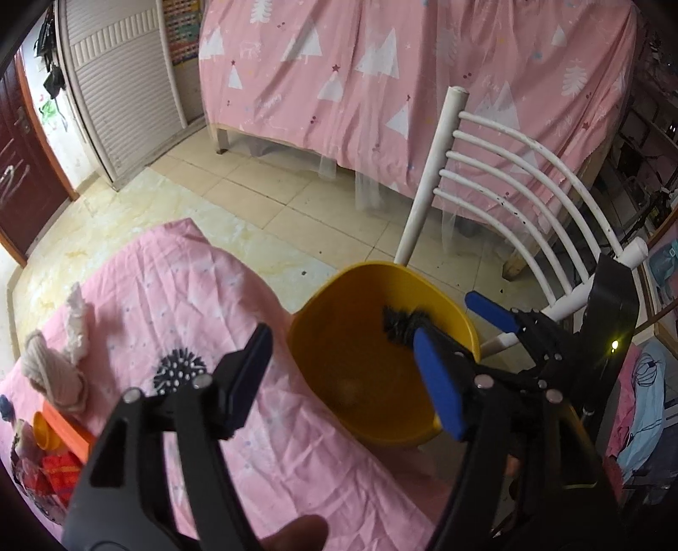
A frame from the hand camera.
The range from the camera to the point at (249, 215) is 124.5 cm.
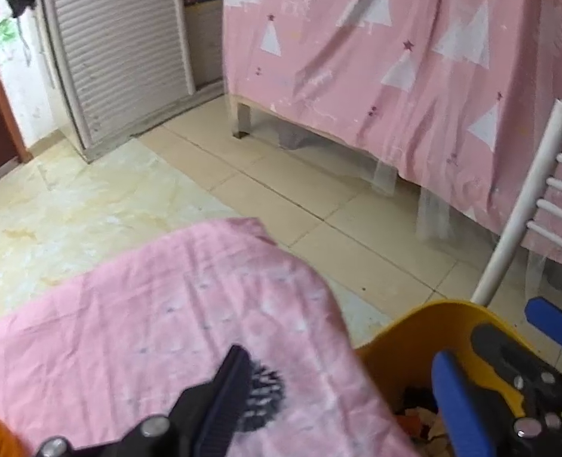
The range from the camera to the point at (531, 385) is 11.3 cm.
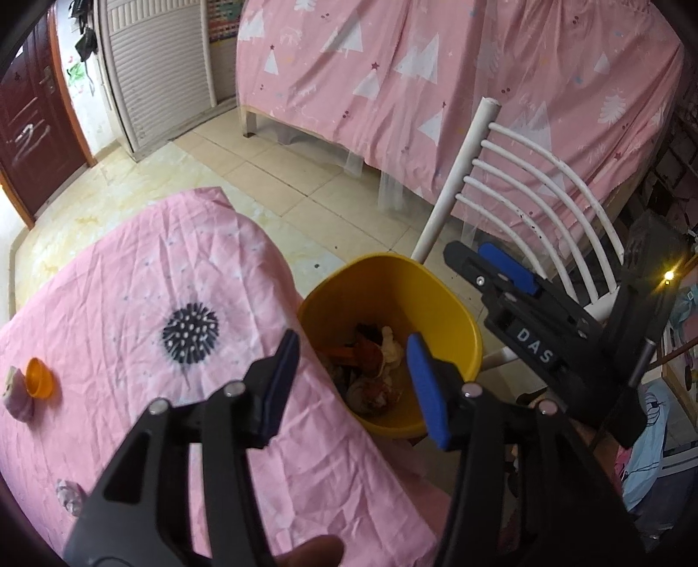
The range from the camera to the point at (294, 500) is 12.2 cm.
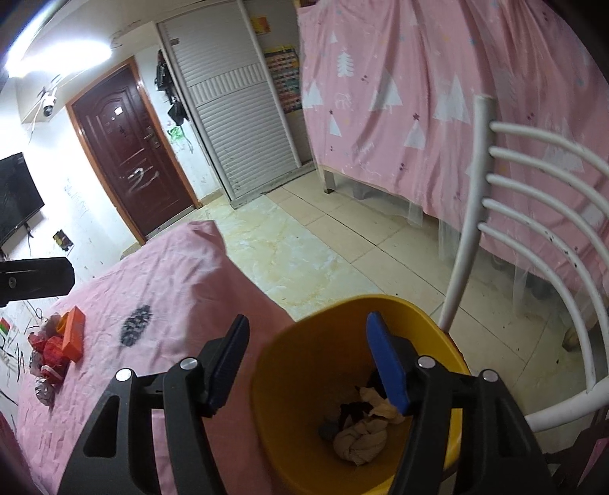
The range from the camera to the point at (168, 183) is 215.9 cm.
